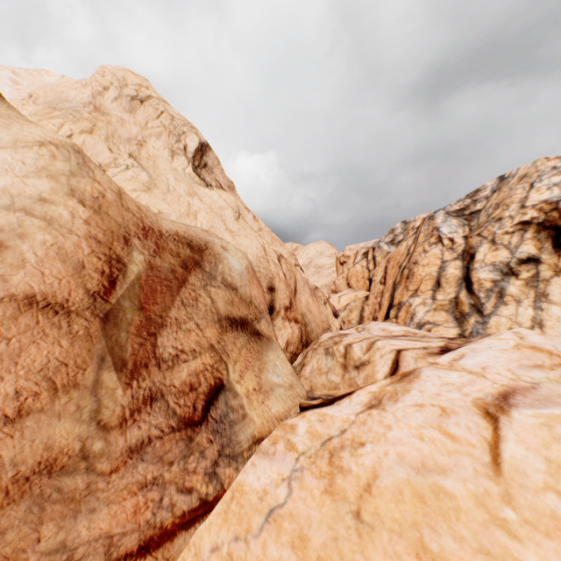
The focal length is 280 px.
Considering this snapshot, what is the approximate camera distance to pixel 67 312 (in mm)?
3547

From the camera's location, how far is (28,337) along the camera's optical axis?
330 centimetres

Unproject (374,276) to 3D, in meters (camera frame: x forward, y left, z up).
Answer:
(28.06, -9.43, 0.39)

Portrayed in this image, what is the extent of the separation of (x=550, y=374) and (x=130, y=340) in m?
6.34

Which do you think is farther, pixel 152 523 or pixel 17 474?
pixel 152 523

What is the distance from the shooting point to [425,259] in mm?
18516

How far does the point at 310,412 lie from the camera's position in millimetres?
5883

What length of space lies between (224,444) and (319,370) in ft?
12.2

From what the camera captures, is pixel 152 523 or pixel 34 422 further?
pixel 152 523

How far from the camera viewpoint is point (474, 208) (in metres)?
19.4

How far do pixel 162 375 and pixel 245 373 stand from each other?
2079 millimetres

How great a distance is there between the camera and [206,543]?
13.8ft

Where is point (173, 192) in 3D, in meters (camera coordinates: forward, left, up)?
(10.31, 3.92, 3.24)

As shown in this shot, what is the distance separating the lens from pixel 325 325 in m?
12.3

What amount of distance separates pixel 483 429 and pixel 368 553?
2.08m

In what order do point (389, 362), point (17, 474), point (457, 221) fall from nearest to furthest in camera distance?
point (17, 474) < point (389, 362) < point (457, 221)

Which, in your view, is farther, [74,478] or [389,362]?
[389,362]

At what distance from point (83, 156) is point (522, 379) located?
7.92 meters

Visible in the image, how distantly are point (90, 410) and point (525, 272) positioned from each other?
17354 mm

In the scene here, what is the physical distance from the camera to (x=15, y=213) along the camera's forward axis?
355 centimetres

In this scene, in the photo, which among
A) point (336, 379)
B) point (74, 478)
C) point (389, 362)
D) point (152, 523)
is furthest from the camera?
point (336, 379)

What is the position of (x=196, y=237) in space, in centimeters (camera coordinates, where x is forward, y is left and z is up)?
(662, 197, 102)

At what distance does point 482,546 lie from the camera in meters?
2.96
